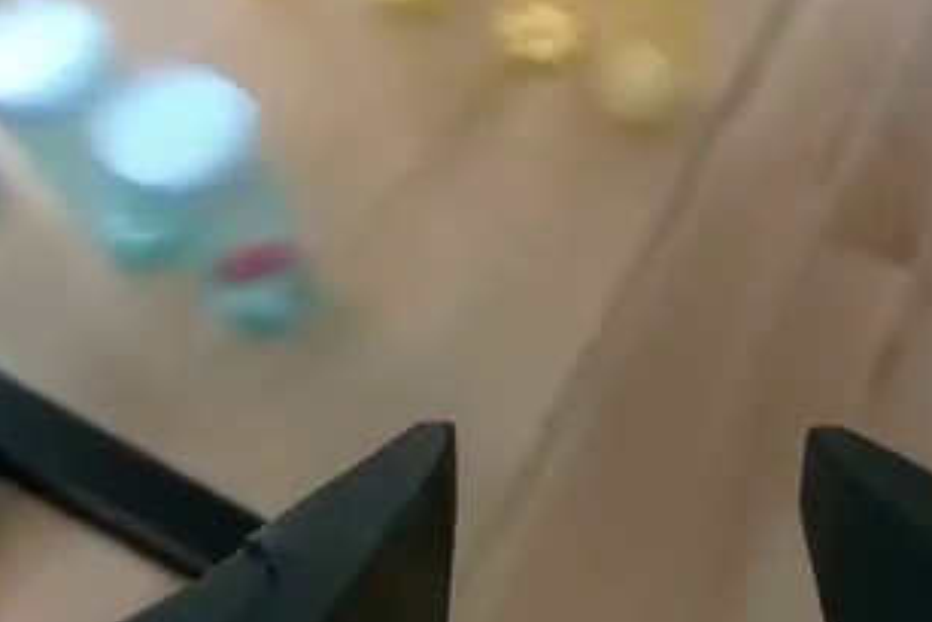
Query: With x growing to the right, is centre_x minus the smooth white cap seen at [177, 128]'s x less than zero?
Result: No
Query: Splitting the image down the middle, would the left piece hold more or less of the smooth white cap seen at [177, 128] than the right piece?
Result: More
